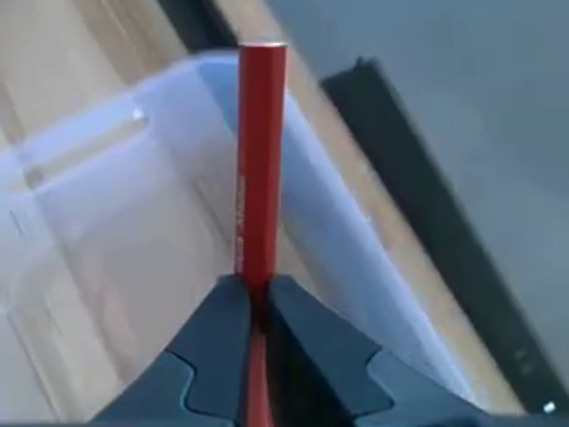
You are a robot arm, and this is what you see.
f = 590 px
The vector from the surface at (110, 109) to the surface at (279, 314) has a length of 17.9 centimetres.
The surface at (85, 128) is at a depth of 24.0 centimetres.
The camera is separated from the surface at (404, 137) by 25.4 centimetres.
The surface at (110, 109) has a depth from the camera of 24.0 centimetres.
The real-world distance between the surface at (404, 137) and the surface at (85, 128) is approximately 13.5 centimetres.
